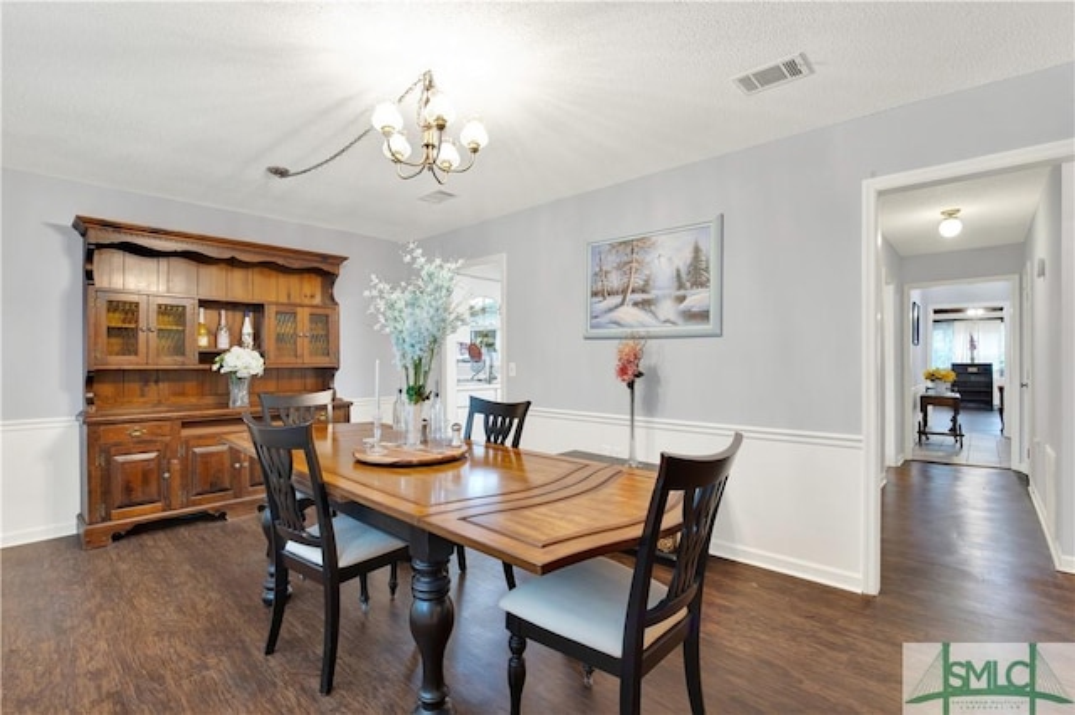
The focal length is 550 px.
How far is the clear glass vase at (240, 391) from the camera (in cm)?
428.1
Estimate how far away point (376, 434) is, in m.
2.54
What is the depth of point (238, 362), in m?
4.19
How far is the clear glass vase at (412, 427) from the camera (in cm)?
249.0
